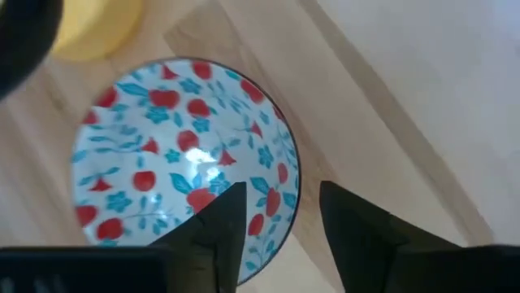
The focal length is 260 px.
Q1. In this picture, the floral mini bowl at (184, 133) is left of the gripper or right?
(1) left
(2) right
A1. (1) left

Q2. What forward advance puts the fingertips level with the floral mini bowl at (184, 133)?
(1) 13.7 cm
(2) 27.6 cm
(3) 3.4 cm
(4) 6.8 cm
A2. (4) 6.8 cm

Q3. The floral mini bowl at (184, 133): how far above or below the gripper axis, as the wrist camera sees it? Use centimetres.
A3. Up by 0.6 cm.

